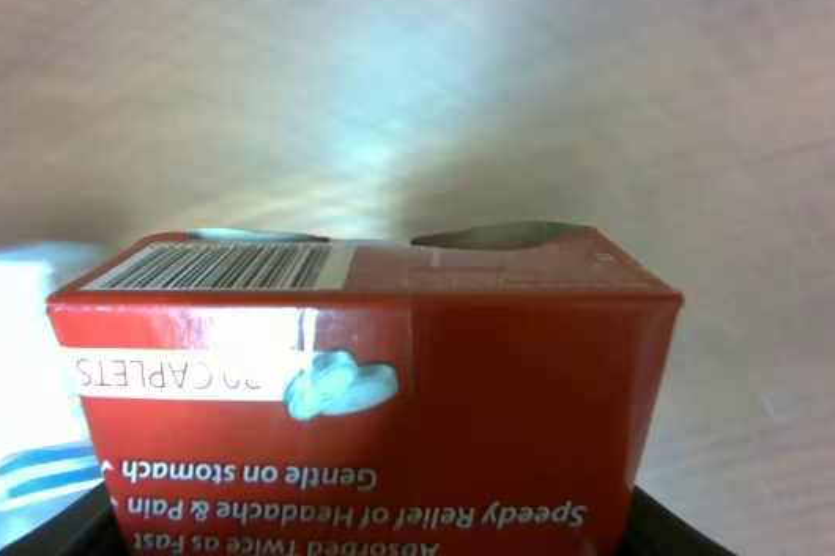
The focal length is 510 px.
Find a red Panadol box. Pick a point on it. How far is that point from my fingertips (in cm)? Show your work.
Where the fingertips would meet: pixel (364, 458), depth ≈ 9.5 cm
Red Panadol box: pixel (364, 397), depth ≈ 5.6 cm
Forward = object depth − fingertip depth = 5.6 − 9.5 = -3.9 cm
Right of the fingertips ≈ 0.0 cm
Down from the fingertips ≈ -2.1 cm
Straight-line distance = √(forward² + right² + down²) = √((-3.9)² + 0.0² + (-2.1)²) = 4.4 cm
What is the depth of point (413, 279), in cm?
5.7
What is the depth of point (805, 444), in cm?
21.6
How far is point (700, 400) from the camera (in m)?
0.219
